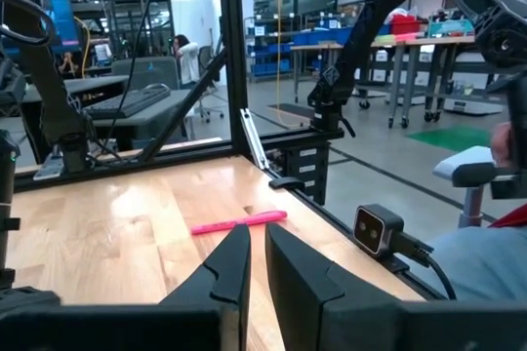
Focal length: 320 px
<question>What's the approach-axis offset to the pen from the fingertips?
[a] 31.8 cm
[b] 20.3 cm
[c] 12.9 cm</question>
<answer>a</answer>
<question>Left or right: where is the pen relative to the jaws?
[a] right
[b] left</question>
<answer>a</answer>
